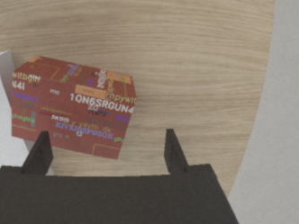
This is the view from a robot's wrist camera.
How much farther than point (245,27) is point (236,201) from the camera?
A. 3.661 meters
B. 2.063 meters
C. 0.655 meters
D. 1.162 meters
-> D. 1.162 meters
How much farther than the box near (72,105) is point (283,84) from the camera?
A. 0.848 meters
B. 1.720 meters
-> A. 0.848 meters
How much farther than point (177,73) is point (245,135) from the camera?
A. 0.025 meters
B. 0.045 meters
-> B. 0.045 meters
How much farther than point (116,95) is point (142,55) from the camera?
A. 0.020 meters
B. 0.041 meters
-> B. 0.041 meters
